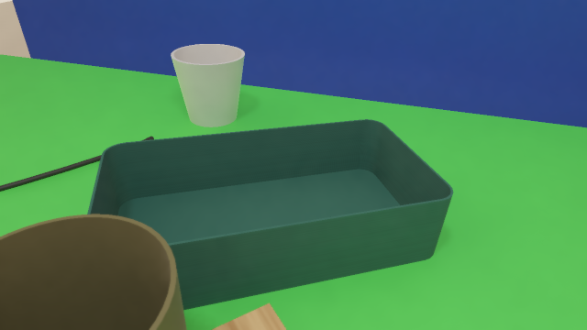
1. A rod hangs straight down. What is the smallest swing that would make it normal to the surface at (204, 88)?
around 81 degrees
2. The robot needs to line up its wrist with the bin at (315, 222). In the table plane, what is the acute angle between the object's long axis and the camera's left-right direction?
around 16 degrees
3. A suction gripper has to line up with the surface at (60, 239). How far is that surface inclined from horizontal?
around 90 degrees
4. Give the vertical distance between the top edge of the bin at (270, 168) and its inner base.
around 53 millimeters
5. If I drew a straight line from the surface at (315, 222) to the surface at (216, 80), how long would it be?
around 237 millimeters
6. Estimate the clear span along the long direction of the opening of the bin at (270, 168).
around 228 millimeters
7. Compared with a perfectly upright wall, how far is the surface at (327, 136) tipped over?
around 0 degrees
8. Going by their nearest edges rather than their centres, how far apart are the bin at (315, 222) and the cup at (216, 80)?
around 111 millimeters
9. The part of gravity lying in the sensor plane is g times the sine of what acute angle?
around 58 degrees
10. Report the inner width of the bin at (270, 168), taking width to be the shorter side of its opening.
around 120 millimeters
